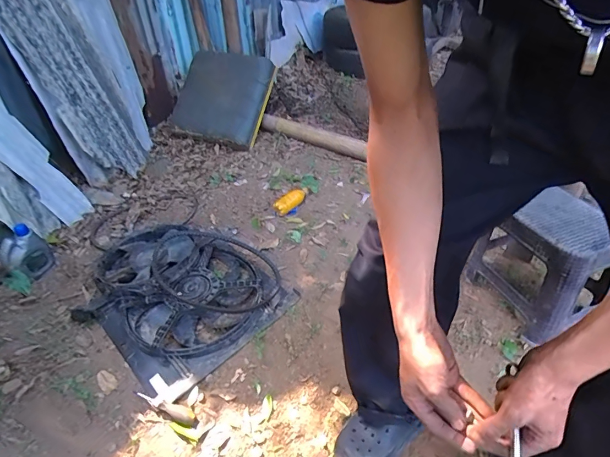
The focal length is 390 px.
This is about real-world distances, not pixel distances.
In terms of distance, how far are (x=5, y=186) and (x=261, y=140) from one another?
106.5 cm

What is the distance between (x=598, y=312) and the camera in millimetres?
368

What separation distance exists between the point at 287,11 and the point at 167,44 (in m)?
0.91

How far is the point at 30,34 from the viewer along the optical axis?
4.300 ft

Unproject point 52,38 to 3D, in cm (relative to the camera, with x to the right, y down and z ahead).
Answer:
(-87.7, -65.8, 138.4)

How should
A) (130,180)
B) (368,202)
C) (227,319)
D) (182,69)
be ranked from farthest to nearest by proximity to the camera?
(182,69)
(130,180)
(368,202)
(227,319)

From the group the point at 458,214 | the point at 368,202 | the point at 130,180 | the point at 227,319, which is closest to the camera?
the point at 458,214

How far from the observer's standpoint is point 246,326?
109.6 cm

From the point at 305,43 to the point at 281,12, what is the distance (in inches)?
10.56

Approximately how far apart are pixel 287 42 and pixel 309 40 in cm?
17.3

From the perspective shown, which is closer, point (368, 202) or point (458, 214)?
point (458, 214)

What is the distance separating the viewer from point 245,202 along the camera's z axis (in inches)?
63.58

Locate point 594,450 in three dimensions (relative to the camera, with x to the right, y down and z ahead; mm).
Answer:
(381, 291, 504)

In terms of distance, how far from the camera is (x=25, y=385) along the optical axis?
0.99 meters

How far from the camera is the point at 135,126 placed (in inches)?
71.09

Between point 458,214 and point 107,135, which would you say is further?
point 107,135

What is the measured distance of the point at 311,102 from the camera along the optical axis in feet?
7.60

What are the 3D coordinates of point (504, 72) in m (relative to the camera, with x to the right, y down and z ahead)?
(0.219, -0.171, 0.428)

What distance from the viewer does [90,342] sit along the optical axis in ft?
3.61

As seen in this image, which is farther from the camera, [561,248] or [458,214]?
[561,248]

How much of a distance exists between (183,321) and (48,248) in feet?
2.09

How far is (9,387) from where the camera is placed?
0.98m

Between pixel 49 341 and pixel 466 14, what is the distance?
125.9cm
